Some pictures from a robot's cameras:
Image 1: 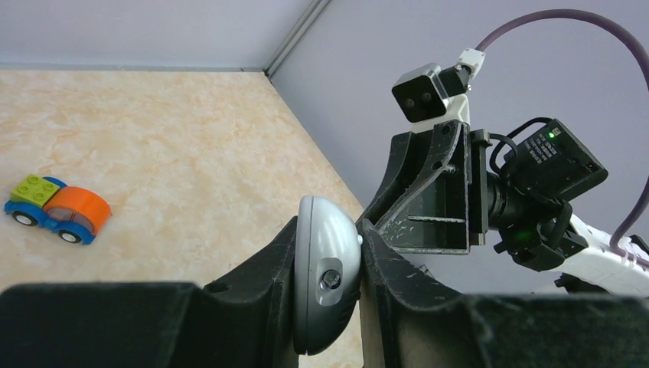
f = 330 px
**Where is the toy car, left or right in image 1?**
left

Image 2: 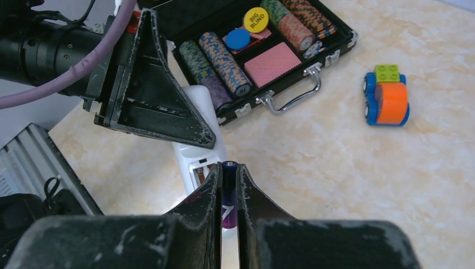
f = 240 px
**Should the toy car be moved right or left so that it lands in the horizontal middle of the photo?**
left

